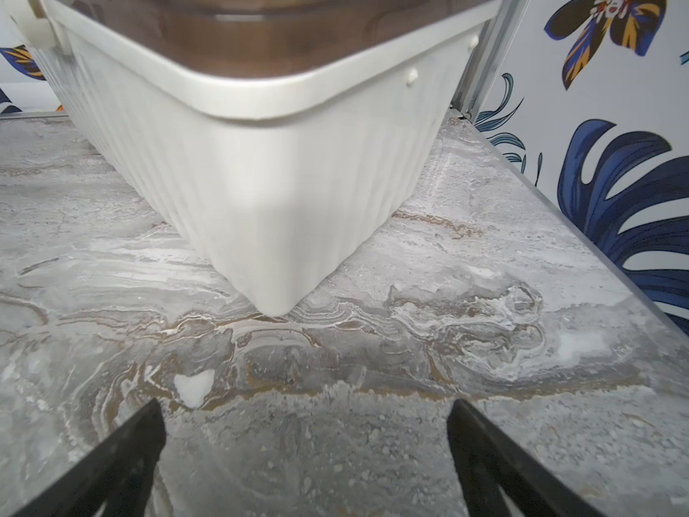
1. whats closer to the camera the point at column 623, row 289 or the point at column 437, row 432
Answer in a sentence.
Of the point at column 623, row 289 and the point at column 437, row 432, the camera is closer to the point at column 437, row 432.
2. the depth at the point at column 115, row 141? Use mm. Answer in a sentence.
The z-distance from the camera to the point at column 115, row 141 is 174 mm.
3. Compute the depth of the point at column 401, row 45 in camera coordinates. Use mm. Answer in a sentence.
The distance from the camera to the point at column 401, row 45 is 108 mm.
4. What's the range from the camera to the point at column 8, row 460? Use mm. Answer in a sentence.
The point at column 8, row 460 appears at a camera distance of 115 mm.
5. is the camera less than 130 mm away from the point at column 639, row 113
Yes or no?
no
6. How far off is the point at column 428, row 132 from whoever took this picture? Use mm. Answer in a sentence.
Looking through the camera, the point at column 428, row 132 is about 203 mm away.
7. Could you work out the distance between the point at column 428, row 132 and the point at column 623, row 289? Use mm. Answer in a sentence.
Taking depth into account, the point at column 428, row 132 and the point at column 623, row 289 are 181 mm apart.
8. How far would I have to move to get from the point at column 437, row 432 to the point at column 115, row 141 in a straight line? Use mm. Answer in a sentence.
The vector from the point at column 437, row 432 to the point at column 115, row 141 has a length of 253 mm.
